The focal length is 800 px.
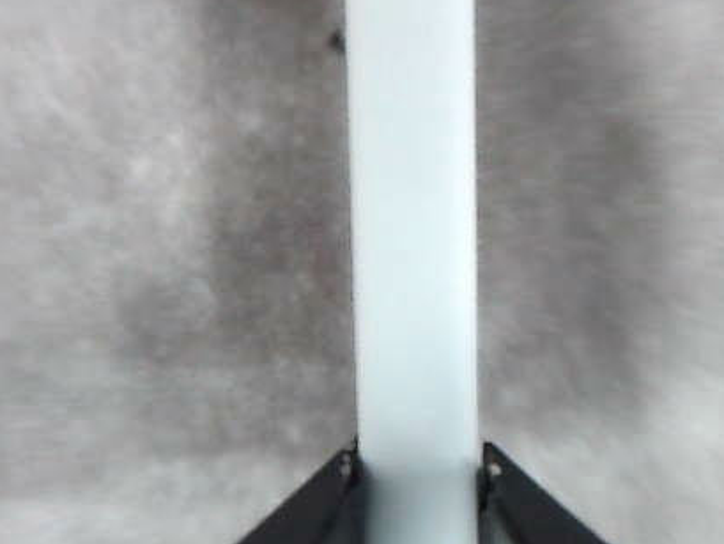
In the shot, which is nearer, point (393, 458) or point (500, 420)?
point (393, 458)

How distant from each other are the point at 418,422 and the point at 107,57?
0.096m

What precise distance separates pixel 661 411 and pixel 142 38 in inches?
4.80

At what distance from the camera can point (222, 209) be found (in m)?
0.157

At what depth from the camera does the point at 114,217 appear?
159mm

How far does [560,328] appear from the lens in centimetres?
15.2

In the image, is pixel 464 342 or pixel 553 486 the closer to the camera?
pixel 464 342

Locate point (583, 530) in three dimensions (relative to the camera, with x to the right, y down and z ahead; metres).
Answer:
(0.027, 0.032, 0.096)

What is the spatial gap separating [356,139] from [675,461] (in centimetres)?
9.1

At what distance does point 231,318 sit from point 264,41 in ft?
0.173

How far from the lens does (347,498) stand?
0.357 ft

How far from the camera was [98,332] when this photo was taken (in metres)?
0.159

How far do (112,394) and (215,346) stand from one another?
0.86 inches

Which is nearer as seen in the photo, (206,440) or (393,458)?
(393,458)

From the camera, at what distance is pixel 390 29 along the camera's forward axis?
10.8 cm

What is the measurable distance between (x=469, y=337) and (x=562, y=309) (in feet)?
0.157

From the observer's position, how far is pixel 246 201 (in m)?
0.157

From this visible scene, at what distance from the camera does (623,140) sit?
15.2cm

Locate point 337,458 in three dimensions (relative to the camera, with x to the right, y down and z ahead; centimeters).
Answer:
(-0.4, 2.9, 12.3)

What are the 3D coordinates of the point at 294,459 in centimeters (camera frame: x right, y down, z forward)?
(-1.3, 3.7, 15.6)

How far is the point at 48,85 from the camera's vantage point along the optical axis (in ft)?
0.523
